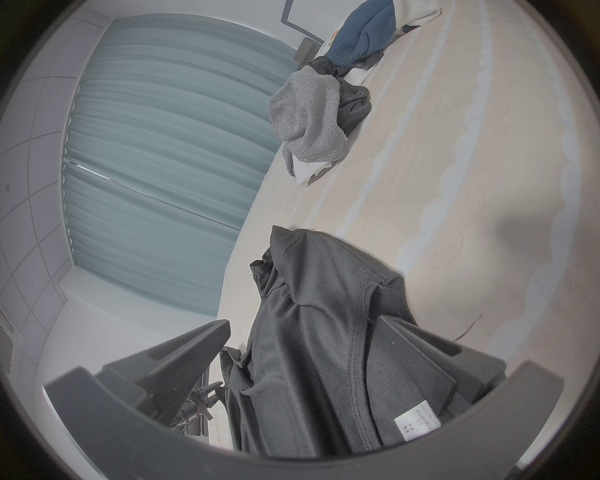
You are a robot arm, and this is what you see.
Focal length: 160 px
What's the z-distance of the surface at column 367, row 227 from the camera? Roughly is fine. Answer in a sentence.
The surface at column 367, row 227 sits 13 centimeters from the camera.
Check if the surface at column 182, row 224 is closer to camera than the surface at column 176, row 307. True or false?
True
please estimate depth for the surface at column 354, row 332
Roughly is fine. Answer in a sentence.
Relative to the camera, the surface at column 354, row 332 sits at a depth of 10 centimeters.
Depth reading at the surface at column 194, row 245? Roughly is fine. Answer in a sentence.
Looking through the camera, the surface at column 194, row 245 is about 152 centimeters away.
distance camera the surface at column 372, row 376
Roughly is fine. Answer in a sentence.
Measured from the camera, the surface at column 372, row 376 is 8 centimeters away.
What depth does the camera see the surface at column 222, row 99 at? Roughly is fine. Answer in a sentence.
Measured from the camera, the surface at column 222, row 99 is 94 centimeters away.
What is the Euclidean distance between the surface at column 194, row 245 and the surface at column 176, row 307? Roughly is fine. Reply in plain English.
Straight-line distance, the surface at column 194, row 245 to the surface at column 176, row 307: 125 centimeters.
